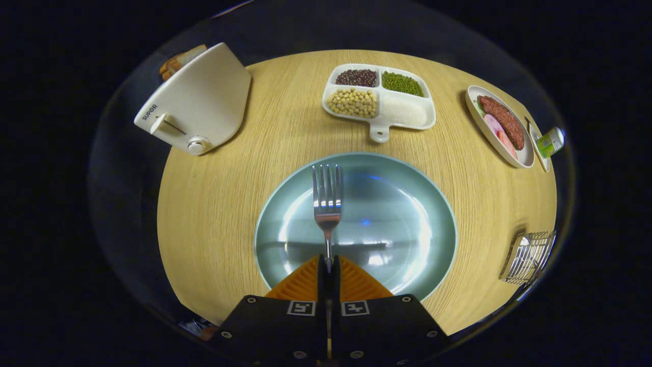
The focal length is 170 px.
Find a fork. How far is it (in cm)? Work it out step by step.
Location: (327, 192)
Edge pixels: (314, 219), (340, 218)
Apparent size = sqrt((340 - 314)^2 + (219 - 218)^2) = 26 px
True size ≈ 2.5 cm
Distance from the camera = focal length * true size / apparent size = 170 * 2.5 / 26 = 16.3 cm
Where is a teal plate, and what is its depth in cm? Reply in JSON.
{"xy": [395, 233], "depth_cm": 16.5}
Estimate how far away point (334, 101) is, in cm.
20.4
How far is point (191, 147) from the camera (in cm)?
17.8
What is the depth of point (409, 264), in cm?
15.5
